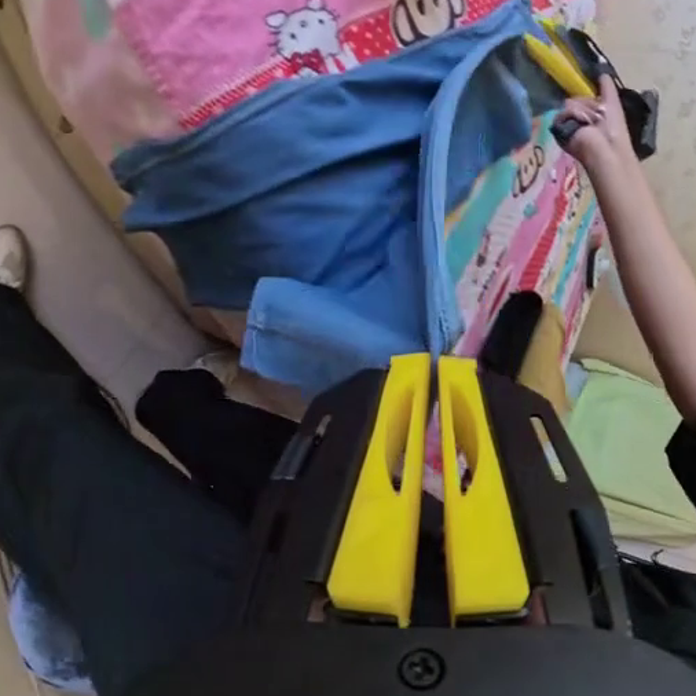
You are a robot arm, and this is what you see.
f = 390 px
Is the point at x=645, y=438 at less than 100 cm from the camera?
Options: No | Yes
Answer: No
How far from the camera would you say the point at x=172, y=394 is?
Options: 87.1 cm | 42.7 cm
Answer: 87.1 cm
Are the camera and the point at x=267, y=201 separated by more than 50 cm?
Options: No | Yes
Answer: No
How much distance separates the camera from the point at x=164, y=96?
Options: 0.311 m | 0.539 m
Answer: 0.311 m
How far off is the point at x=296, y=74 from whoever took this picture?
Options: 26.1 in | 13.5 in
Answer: 13.5 in
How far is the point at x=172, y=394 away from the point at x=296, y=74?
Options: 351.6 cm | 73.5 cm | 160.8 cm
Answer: 73.5 cm
